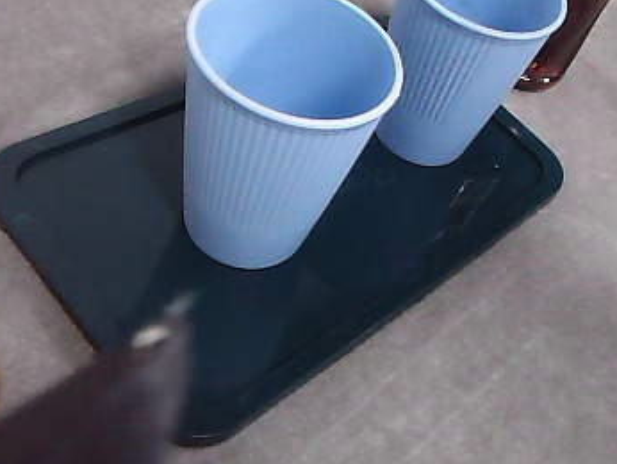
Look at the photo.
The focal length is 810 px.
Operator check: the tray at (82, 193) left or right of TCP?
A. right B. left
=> B
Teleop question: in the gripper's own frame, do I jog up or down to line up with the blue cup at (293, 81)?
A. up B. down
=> B
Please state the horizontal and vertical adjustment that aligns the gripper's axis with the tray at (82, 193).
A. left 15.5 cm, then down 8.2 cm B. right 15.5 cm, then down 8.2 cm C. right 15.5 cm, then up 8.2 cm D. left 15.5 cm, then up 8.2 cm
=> A
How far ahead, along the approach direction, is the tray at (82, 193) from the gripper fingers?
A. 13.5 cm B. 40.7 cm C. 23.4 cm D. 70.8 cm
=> C
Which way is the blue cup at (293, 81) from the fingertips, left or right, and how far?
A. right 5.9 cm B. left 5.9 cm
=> B
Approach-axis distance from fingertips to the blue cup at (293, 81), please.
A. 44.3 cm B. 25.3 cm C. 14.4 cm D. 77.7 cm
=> B
